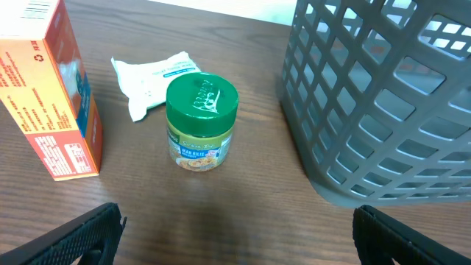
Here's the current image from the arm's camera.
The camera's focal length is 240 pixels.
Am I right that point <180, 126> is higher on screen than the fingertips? Yes.
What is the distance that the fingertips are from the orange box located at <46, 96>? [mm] About 155 mm.
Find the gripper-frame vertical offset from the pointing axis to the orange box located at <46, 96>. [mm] The gripper's vertical error to the orange box located at <46, 96>, expressed in its own frame, is 24 mm up.
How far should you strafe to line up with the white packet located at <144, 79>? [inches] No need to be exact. About 4 in left, I think.
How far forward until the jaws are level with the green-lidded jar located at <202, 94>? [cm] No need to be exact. The green-lidded jar located at <202, 94> is 14 cm ahead.
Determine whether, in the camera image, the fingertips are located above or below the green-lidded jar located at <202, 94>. The fingertips appear below the green-lidded jar located at <202, 94> in the camera image.
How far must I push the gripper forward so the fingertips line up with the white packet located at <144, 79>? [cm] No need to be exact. I'd say 22 cm.
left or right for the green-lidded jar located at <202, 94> Left, no doubt.
